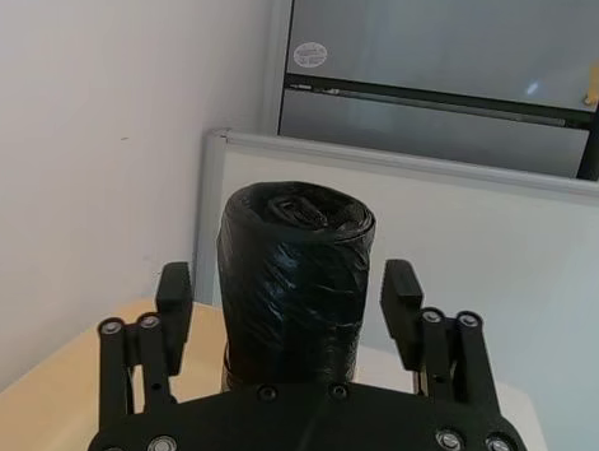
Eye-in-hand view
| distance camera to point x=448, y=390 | 0.144 m |
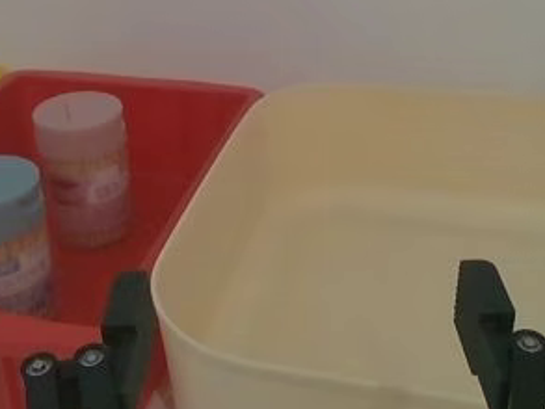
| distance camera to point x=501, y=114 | 0.443 m |
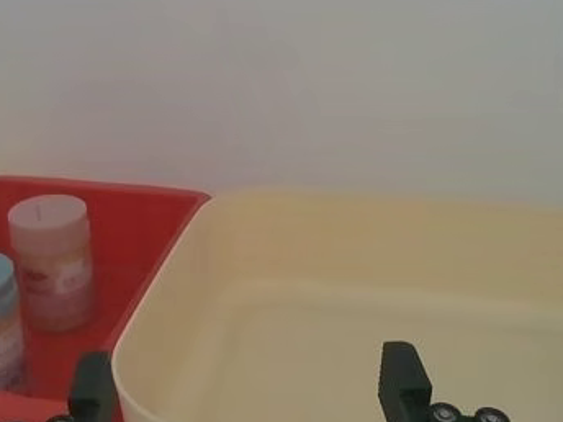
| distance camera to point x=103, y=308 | 0.436 m |
